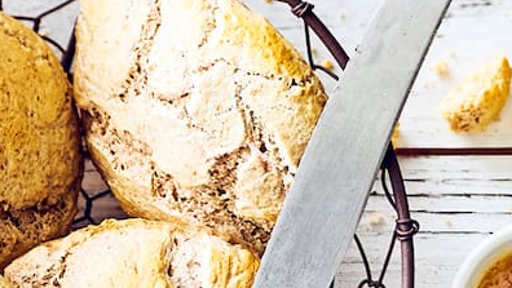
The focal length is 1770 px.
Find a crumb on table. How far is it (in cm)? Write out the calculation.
Pixel: (479, 97)
Opposite edges: (451, 128), (510, 65)
Span in the image = sqrt((510 - 451)**2 + (128 - 65)**2) = 86 px
Actual span ~ 2.5 cm
Depth = focal length * actual span / span in the image = 1770 * 2.5 / 86 = 51.5 cm
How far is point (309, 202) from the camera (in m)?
0.447
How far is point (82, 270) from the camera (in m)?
0.458
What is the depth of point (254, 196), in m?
0.457
